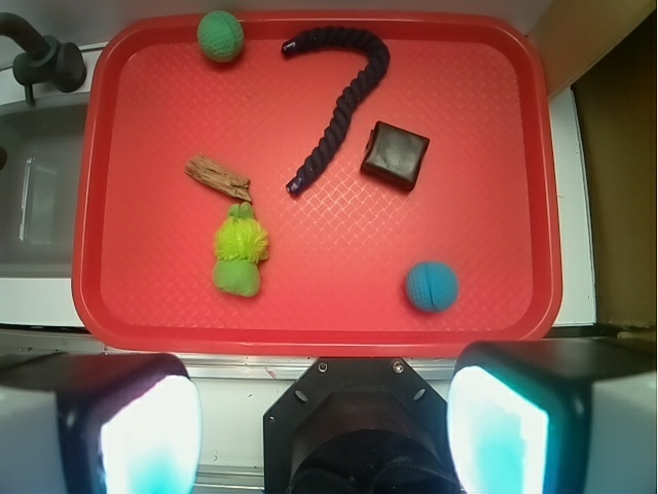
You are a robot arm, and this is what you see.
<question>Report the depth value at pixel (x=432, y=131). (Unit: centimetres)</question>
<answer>Depth: 28.8 cm.</answer>
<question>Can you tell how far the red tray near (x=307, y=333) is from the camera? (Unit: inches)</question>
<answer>About 10.7 in.</answer>
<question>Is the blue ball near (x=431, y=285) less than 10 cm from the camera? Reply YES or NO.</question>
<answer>NO</answer>
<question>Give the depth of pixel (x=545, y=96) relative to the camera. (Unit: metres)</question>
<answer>Depth: 0.278 m.</answer>
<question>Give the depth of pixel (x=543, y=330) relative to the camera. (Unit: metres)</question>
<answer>Somewhere near 0.262 m.</answer>
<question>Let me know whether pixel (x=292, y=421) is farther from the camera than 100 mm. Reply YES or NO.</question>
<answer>YES</answer>
